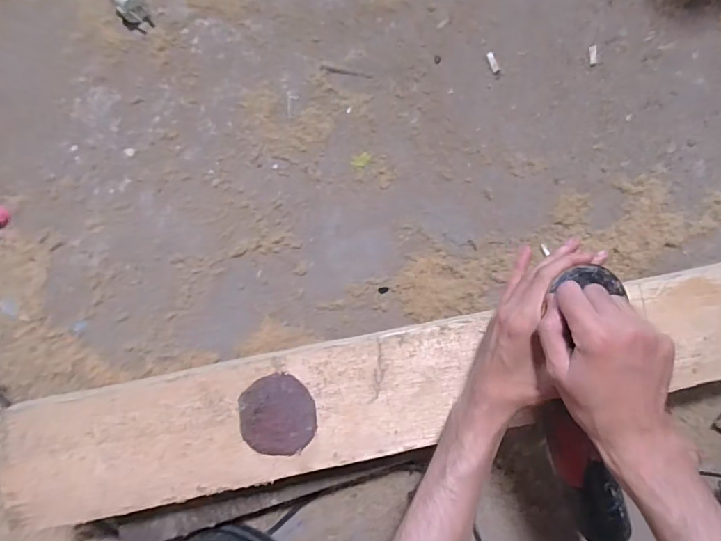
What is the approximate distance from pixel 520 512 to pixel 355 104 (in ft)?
1.913

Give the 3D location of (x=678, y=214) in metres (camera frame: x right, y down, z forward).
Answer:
(0.438, -0.077, 0.612)

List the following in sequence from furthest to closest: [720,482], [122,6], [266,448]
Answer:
[122,6] → [720,482] → [266,448]

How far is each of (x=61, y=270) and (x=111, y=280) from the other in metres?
0.067

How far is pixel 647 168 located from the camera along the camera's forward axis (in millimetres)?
625

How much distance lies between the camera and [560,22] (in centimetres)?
67.0

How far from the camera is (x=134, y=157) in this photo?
0.697 m

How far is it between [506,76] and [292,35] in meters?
0.302

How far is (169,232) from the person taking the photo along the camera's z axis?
66.9cm

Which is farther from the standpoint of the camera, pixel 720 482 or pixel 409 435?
pixel 720 482

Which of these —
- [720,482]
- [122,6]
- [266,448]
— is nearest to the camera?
[266,448]

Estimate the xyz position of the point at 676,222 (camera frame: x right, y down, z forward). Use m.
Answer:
(0.433, -0.066, 0.609)

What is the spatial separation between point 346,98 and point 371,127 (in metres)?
0.054

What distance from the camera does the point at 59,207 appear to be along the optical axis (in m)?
0.692

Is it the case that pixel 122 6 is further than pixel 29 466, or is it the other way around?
pixel 122 6

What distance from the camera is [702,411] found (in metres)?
0.581

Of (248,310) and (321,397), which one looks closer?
(321,397)

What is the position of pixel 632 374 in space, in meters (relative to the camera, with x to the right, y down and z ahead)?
(0.192, 0.073, 0.313)

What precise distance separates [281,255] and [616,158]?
471mm

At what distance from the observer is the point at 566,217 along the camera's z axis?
2.019ft

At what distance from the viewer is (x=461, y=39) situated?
26.56 inches

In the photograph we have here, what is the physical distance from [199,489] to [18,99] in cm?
55.5

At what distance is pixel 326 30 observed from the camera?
69.7 cm
